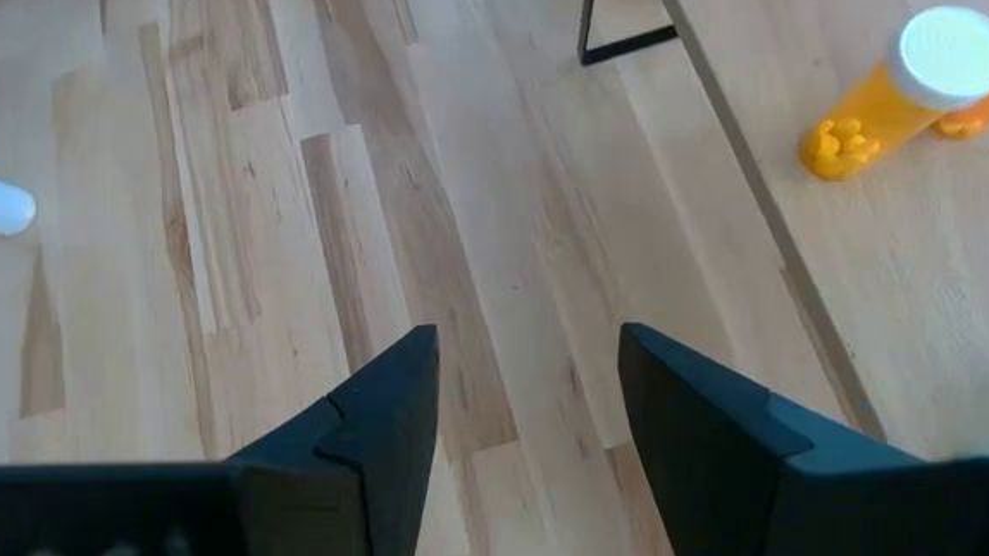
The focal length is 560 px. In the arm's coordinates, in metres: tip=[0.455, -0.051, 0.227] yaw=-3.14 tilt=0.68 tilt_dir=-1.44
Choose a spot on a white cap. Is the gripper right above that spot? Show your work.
White cap: pixel (950, 61)
Going straight down, the gripper lands at: (543, 403)
Offset right in the image ~ 0.106 m
Offset up in the image ~ 0.073 m
Image right, in the arm's axes = (cos(yaw), sin(yaw)) = (cos(-3.14), sin(-3.14)) = (-1.000, -0.002)
Image up, in the arm's axes = (-sin(yaw), cos(yaw)) = (0.002, -1.000)
Move = offset right * image right + offset up * image up = 0.106 * (-1.000, -0.002) + 0.073 * (0.002, -1.000) = (-0.106, -0.073) m
Target = tip + move = (0.455, -0.051) + (-0.106, -0.073) = (0.349, -0.124) m
Distance to move = sqrt((-0.106)**2 + (-0.073)**2) = 0.129 m
Lined up (within 0.02 m)? 0.129 >= 0.02, so no
